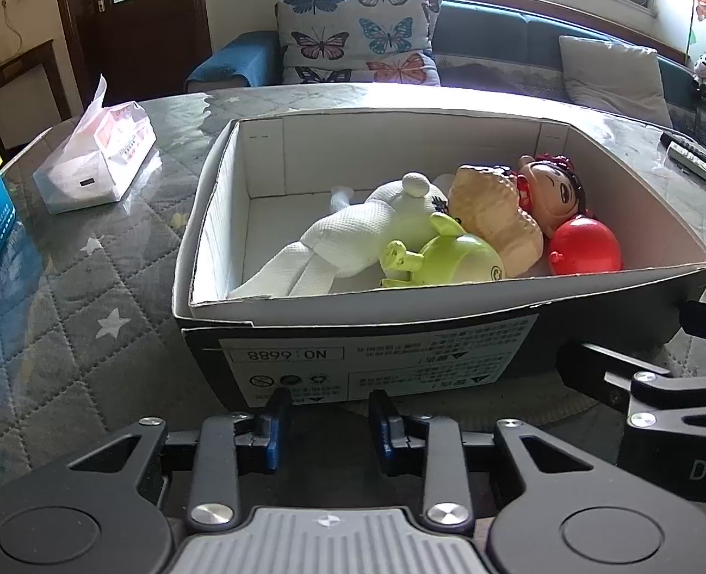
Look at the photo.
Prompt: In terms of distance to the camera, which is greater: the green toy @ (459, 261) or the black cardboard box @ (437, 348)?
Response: green toy

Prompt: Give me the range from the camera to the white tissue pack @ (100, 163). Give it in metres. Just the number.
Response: 0.288

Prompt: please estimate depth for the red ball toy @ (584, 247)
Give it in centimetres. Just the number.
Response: 20.7

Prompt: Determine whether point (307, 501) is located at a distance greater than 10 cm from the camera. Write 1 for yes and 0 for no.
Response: 1

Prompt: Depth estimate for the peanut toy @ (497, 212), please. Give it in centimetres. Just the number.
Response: 20.9

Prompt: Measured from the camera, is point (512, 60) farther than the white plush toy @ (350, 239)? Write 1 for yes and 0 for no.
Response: 1

